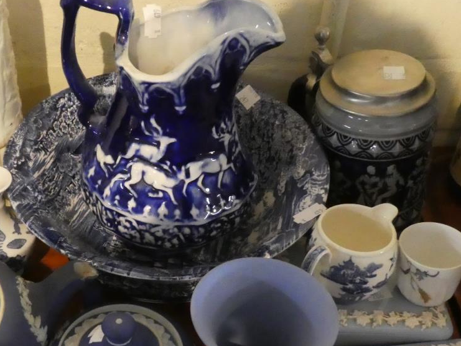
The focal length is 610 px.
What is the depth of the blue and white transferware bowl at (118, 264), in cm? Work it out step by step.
Edge pixels: (8, 197), (328, 188)
Real size: about 34.6 cm
Size in pixels = sqrt((328 - 8)^2 + (197 - 188)^2) = 320 px
Depth = focal length * real size / size in pixels = 610 * 34.6 / 320 = 66.0 cm
